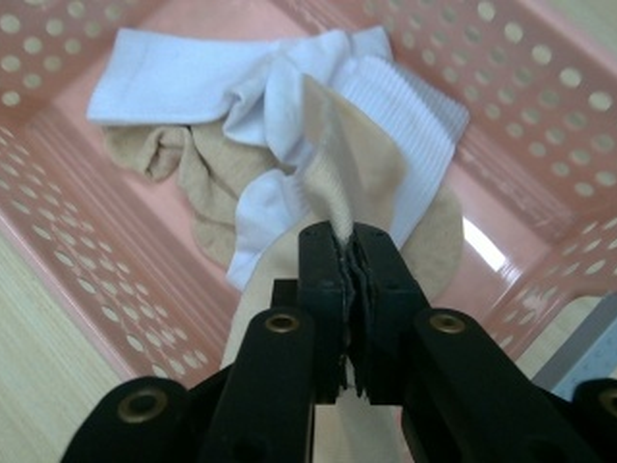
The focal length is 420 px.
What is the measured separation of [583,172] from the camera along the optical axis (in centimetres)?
20.2

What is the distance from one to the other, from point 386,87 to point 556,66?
0.079 metres

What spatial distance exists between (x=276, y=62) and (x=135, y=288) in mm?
132

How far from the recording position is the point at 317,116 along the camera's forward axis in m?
0.163

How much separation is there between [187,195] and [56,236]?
0.215 ft

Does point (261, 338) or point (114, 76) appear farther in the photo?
point (114, 76)

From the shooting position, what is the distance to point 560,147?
0.663 ft

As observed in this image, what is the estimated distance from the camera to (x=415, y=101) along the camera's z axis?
224mm

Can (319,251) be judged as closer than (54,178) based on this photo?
Yes

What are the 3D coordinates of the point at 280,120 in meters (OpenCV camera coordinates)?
(-0.014, -0.054, 0.205)

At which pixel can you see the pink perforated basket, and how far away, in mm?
(20, 193), 179 mm

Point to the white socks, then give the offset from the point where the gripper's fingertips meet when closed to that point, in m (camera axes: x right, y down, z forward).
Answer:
(186, 81), offset (-0.078, -0.092, 0.126)

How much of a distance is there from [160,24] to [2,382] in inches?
8.93

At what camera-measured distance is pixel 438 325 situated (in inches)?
2.78

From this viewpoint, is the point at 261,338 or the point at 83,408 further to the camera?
the point at 83,408

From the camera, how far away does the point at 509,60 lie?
0.188 m

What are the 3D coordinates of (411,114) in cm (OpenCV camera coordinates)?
(5.5, -6.2, 22.2)

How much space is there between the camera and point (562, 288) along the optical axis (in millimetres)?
182

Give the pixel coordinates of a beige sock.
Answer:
(349,164)

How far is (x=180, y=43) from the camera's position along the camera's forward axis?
25.2 cm
